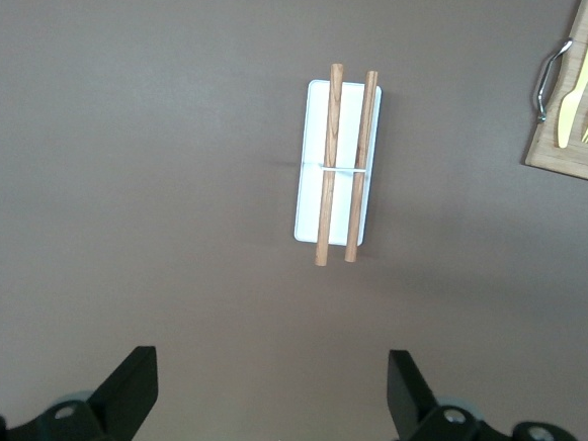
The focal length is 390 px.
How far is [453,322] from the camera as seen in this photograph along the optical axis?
0.622m

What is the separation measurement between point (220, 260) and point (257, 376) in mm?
208

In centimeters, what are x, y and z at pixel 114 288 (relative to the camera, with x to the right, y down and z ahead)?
(-29.1, 11.1, 63.7)

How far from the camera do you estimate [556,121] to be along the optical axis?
0.553m

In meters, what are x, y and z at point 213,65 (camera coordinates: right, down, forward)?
(-0.118, -0.227, 0.573)

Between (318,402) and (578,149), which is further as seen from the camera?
(318,402)

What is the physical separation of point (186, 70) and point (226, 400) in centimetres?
53.4

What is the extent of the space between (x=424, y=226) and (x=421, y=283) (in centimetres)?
9.2

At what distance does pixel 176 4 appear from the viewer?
0.561m

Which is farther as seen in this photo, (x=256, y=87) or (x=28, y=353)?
(x=28, y=353)

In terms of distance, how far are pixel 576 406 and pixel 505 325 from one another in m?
0.190

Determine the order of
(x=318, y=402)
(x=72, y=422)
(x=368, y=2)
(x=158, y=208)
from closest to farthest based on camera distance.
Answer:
1. (x=72, y=422)
2. (x=368, y=2)
3. (x=158, y=208)
4. (x=318, y=402)

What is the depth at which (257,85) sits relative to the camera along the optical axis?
22.64 inches

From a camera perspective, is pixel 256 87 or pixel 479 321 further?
pixel 479 321

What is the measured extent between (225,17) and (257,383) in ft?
1.883

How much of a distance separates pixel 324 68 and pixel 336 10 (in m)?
0.080

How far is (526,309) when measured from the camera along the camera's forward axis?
614 millimetres

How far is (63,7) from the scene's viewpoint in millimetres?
569

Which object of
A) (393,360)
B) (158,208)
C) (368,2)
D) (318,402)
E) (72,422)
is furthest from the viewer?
(318,402)

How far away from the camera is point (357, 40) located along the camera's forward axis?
1.834 feet

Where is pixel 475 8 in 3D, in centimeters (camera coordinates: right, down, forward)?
(25.4, -29.7, 54.5)

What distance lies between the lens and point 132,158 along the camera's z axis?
60.0cm

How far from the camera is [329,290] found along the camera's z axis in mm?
623
